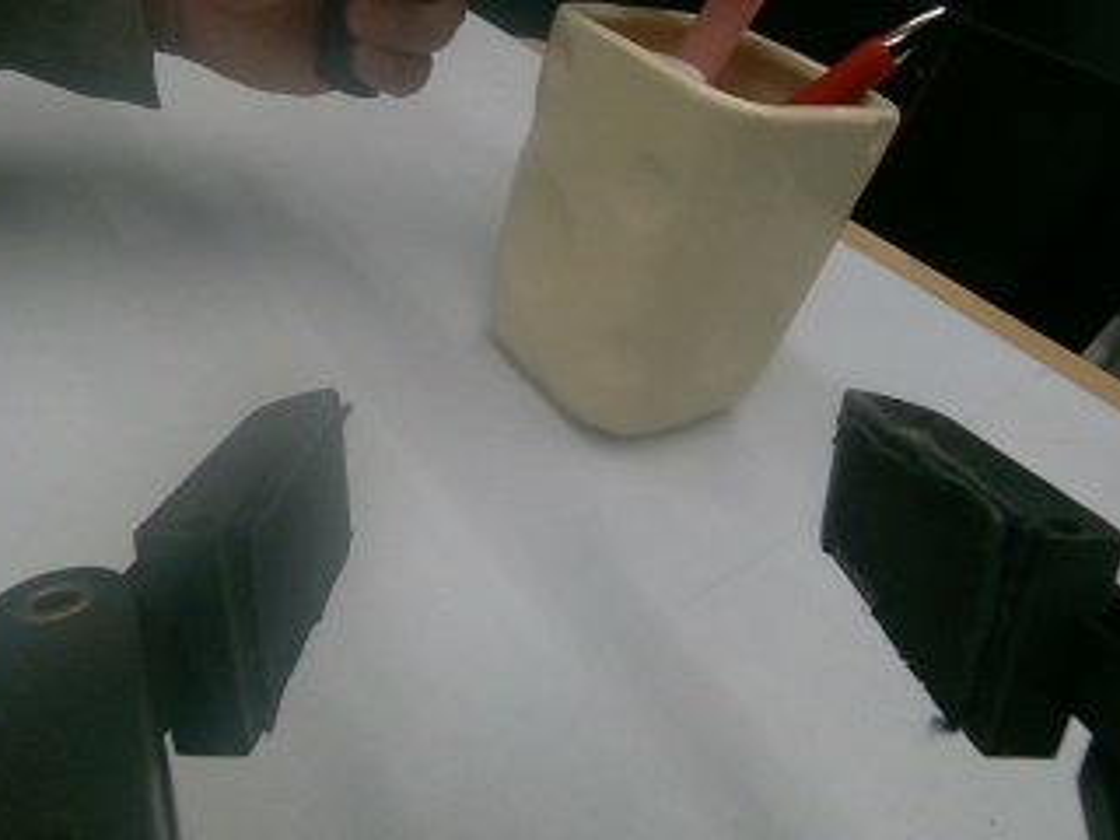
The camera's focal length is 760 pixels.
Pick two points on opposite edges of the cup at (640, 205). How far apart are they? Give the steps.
Actual span ≈ 9.3 cm
Endpoints: (517, 175), (826, 252)
Span in pixels = √((826 - 517)² + (252 - 175)²) = 318 px
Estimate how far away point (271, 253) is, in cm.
27.8
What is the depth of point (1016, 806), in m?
0.177
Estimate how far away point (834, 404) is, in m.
0.295
